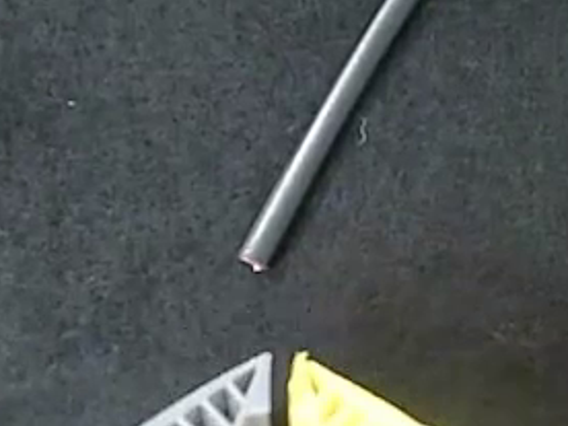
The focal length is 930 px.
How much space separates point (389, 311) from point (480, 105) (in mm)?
34

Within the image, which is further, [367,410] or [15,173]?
[15,173]

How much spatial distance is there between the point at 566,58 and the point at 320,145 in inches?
1.56

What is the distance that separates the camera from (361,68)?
0.142 metres

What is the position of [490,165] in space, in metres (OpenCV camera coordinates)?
(0.031, -0.007, 0.139)

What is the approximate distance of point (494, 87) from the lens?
0.462ft

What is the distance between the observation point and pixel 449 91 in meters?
0.141

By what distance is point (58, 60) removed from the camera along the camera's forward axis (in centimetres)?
14.9

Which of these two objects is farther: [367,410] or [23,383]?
[23,383]

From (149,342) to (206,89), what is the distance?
4.0 centimetres

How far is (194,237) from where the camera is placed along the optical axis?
0.142m

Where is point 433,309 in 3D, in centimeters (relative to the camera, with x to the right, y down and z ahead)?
(2.2, 1.4, 13.7)

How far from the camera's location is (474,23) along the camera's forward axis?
0.143m

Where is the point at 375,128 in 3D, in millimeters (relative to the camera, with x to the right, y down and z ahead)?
(14, -13, 142)

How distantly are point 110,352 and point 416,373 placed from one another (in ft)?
0.150

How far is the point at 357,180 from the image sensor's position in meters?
0.141

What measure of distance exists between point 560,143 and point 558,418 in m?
0.041

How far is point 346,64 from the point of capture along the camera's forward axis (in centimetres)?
14.3

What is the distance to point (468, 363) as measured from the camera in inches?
5.31

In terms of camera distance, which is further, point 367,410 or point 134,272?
point 134,272

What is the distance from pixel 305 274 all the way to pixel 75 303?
0.035 metres
